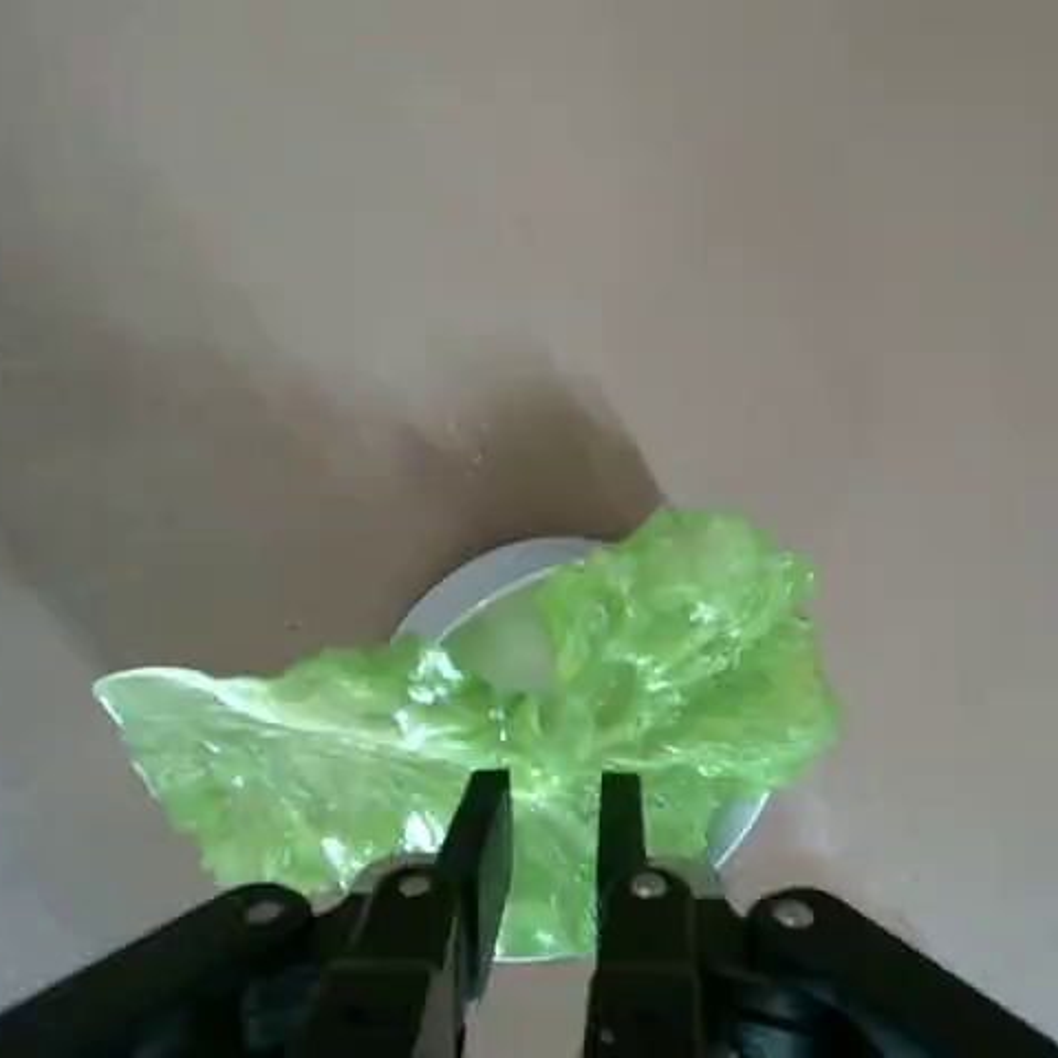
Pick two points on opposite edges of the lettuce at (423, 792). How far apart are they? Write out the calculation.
Physical size ≈ 12.6 cm
Opposite edges: (203, 858), (823, 675)
Size in pixels = √((823 − 203)² + (858 − 675)²) = 646 px
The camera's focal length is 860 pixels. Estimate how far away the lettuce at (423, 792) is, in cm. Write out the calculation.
Distance = focal length × physical size ÷ size in pixels = 860 × 12.6 ÷ 646 = 16.8 cm
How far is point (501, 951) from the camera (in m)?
0.165
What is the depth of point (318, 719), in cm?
16.0
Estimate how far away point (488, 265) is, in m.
0.207
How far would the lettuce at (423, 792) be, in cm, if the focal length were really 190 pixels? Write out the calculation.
Distance = focal length × physical size ÷ size in pixels = 190 × 12.6 ÷ 646 = 3.7 cm
